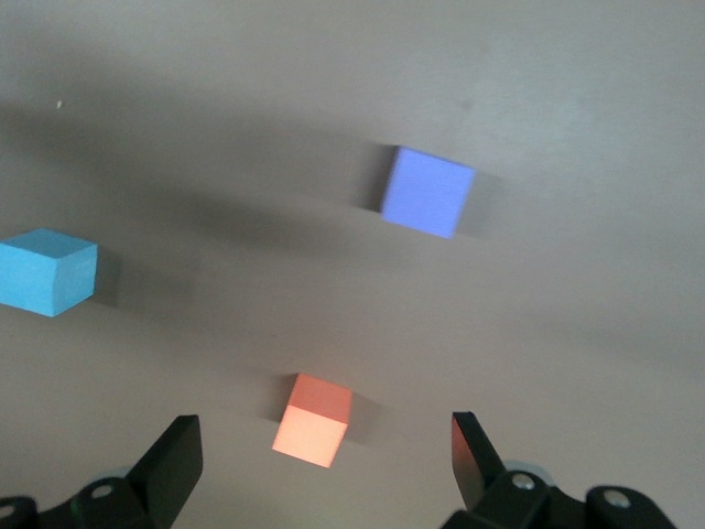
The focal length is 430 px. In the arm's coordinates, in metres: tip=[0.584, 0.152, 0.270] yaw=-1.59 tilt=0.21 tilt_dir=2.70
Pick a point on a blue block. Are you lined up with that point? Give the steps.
Blue block: at (47, 267)
Where the gripper would land: (365, 242)
Offset right in the picture: about -0.290 m
Offset up in the picture: about -0.011 m
Picture right, in the arm's axes = (cos(yaw), sin(yaw)) = (cos(-1.59), sin(-1.59)) = (-0.019, -1.000)
Picture up, in the arm's axes = (-sin(yaw), cos(yaw)) = (1.000, -0.019)
Move = offset right * picture right + offset up * picture up = -0.290 * (-0.019, -1.000) + (-0.011) * (1.000, -0.019) = (-0.005, 0.290) m
New position = tip + move = (0.584, 0.152) + (-0.005, 0.290) = (0.579, 0.442) m
Length of the move = sqrt((-0.005)^2 + 0.290^2) = 0.290 m
Lined up (within 0.02 m)? 0.290 >= 0.02, so no
